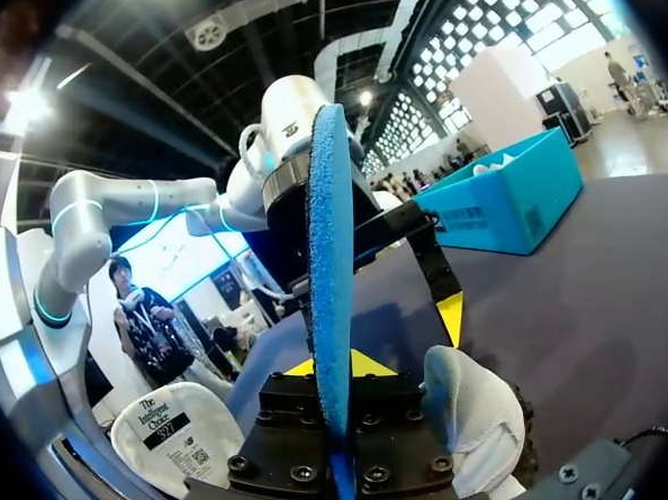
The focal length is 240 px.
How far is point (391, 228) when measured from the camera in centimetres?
17.0

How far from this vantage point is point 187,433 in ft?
0.293

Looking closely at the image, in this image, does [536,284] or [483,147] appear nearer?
[536,284]

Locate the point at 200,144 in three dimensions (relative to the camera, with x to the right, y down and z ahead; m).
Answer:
(-3.452, -2.778, 5.002)

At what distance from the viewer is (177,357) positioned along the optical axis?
4.115 feet

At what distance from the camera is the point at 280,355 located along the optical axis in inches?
20.84

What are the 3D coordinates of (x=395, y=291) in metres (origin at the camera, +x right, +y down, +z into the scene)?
(0.133, 0.090, 0.498)

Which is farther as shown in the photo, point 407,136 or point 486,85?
point 407,136

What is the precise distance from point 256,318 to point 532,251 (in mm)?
4249

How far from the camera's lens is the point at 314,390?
74 mm

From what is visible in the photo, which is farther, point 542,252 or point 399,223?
point 542,252

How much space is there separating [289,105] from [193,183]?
1.492 feet

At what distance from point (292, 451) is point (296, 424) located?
1.3cm

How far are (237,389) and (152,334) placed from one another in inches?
55.17

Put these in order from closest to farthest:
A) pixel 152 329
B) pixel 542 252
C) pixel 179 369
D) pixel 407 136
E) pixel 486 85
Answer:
1. pixel 542 252
2. pixel 179 369
3. pixel 152 329
4. pixel 486 85
5. pixel 407 136

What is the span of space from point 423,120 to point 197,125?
21.570ft

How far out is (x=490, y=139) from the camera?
14.456 ft

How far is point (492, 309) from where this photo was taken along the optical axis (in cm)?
24.3

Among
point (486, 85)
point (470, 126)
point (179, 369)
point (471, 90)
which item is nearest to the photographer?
point (179, 369)

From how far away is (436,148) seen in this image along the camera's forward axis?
6353 mm

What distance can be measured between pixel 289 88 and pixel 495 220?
364mm

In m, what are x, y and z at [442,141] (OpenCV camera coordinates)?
(3.284, -3.409, 6.193)

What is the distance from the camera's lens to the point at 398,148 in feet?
24.273
